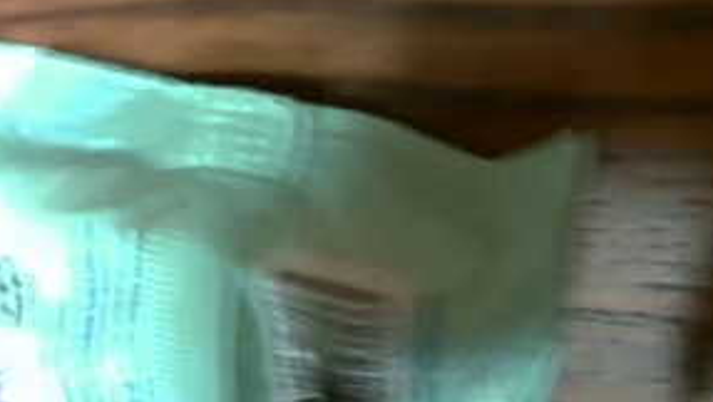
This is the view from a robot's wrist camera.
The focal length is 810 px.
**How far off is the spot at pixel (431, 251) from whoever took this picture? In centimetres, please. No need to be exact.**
10

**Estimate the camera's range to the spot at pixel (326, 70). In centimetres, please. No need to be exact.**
10

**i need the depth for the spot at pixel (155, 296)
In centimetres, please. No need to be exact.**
11

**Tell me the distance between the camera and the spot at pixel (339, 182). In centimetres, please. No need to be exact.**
10

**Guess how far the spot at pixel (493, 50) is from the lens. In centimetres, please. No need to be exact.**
9

